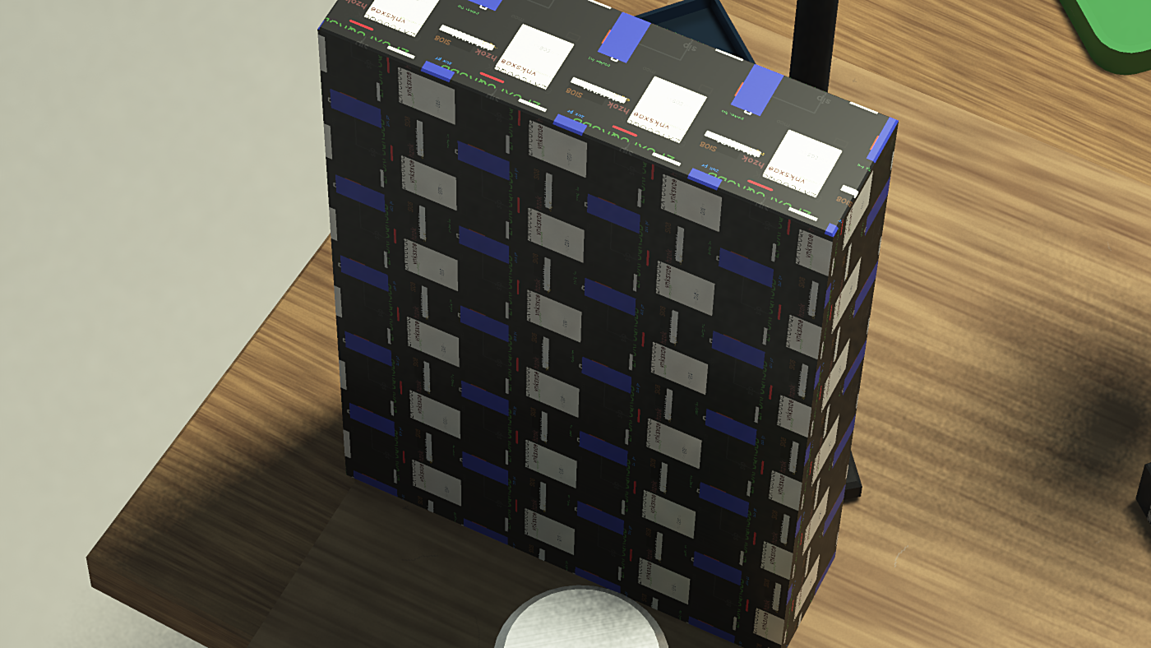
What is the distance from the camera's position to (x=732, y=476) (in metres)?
1.41

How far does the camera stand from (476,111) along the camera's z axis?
4.276 ft

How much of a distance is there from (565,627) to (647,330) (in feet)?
0.38

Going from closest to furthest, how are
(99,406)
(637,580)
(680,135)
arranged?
(680,135), (637,580), (99,406)

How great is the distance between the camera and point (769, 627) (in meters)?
1.49

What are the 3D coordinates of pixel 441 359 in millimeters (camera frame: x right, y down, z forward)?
(-52, 14, 1446)

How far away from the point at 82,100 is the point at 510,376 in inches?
50.05

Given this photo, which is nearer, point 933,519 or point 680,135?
point 680,135

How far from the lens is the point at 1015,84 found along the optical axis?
1681mm

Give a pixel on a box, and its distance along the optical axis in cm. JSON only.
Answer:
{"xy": [603, 294], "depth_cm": 135.7}

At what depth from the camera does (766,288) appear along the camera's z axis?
51.36 inches

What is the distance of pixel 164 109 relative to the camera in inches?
104.08

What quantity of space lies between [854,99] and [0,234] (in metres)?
1.05

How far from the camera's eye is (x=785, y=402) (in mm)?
1356

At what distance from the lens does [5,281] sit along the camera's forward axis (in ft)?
8.39

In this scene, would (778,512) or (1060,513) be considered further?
(1060,513)

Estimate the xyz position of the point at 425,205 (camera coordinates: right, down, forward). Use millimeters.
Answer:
(-55, -43, 1366)

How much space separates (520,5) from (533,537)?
28.7cm
